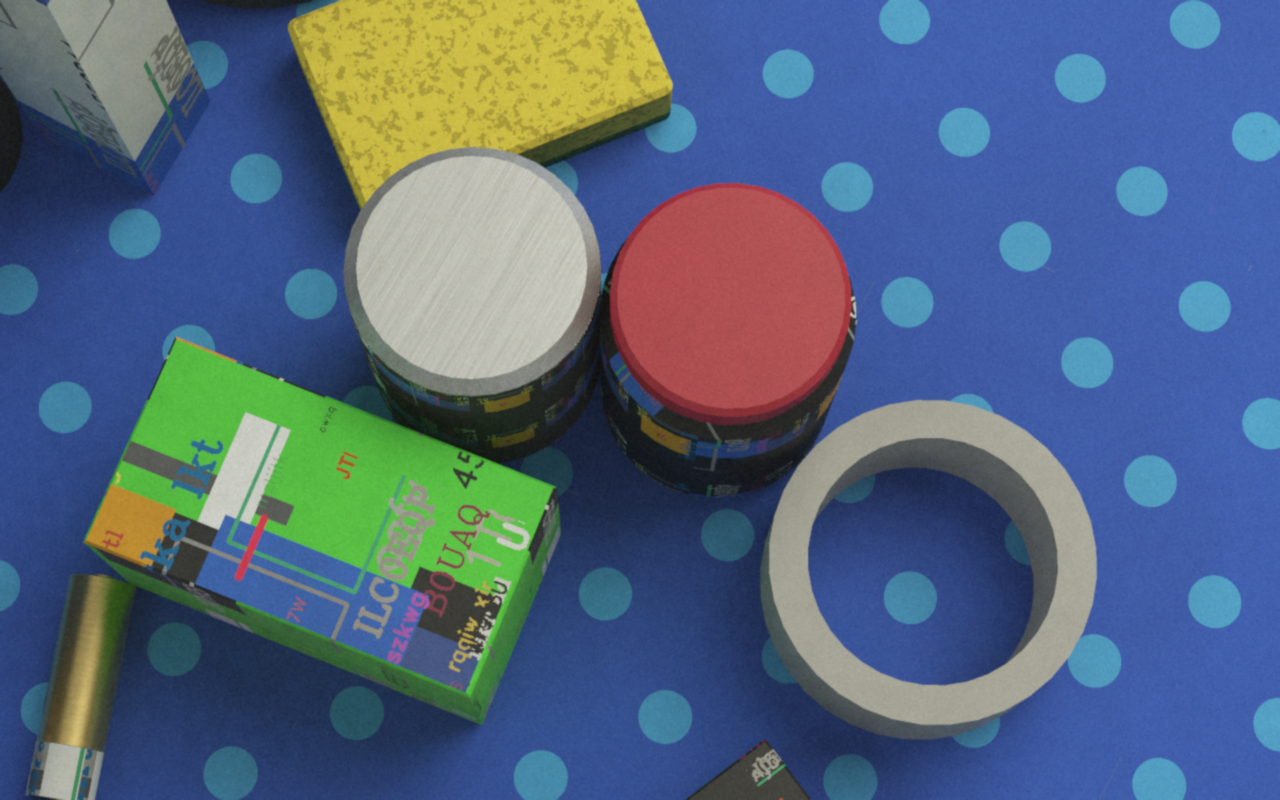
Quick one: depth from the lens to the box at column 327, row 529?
79.3 centimetres
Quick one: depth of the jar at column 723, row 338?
77.0 centimetres
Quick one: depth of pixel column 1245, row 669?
87.1 centimetres
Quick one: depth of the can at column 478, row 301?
78.0 centimetres
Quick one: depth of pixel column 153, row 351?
88.8 centimetres
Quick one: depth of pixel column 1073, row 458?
88.4 centimetres
